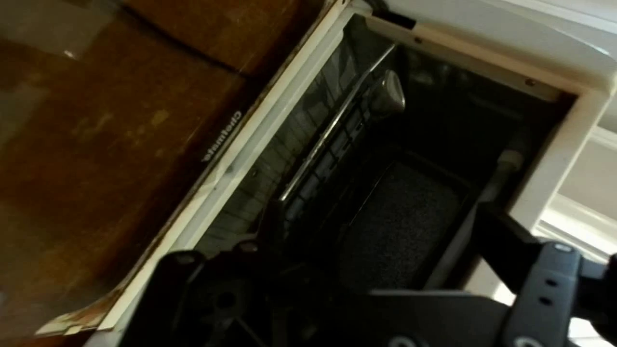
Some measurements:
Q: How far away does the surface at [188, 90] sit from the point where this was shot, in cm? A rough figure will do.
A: 22 cm
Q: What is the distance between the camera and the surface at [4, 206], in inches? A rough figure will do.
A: 7 in
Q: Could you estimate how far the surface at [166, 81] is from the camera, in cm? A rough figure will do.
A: 20 cm
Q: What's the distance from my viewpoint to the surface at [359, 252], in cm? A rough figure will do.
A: 44 cm
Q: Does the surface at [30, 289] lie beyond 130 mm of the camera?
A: yes
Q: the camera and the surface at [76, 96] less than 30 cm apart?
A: yes
